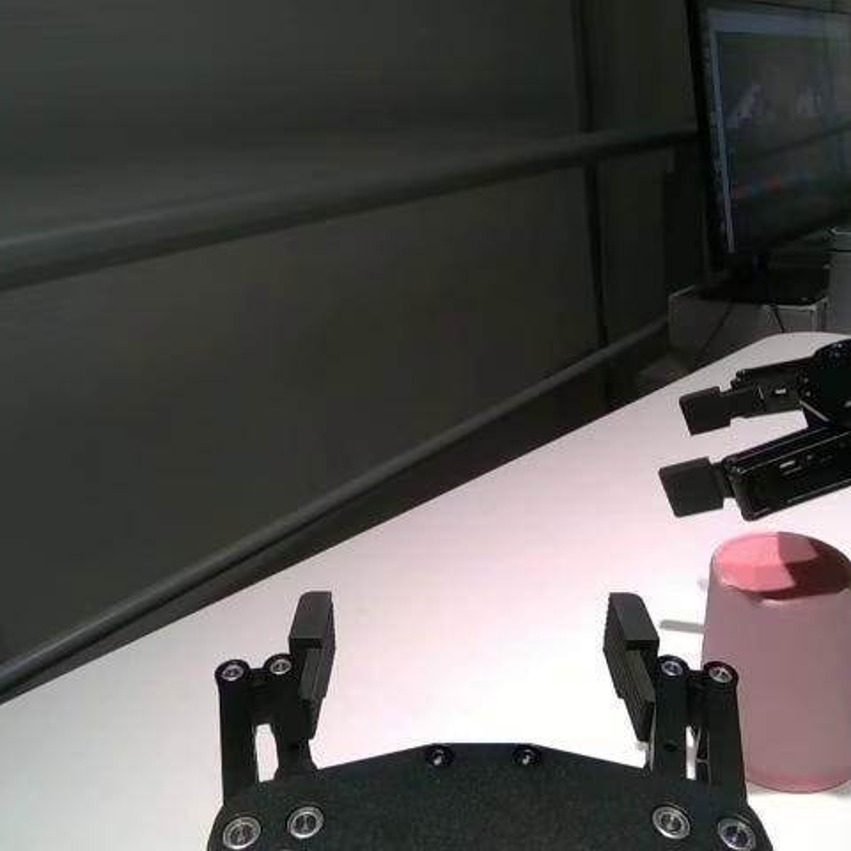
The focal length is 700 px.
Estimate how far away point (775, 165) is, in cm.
109.8
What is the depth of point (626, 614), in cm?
16.5
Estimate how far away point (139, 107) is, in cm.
80.0
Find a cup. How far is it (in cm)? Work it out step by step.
Position in the image: (786, 662)
Endpoints: (776, 533), (787, 792)
Apparent span = sqrt((787 - 776)^2 + (792 - 533)^2) = 259 px
Real span: about 10.1 cm
Distance from the camera = focal length * real span / apparent span = 700 * 10.1 / 259 = 27.3 cm
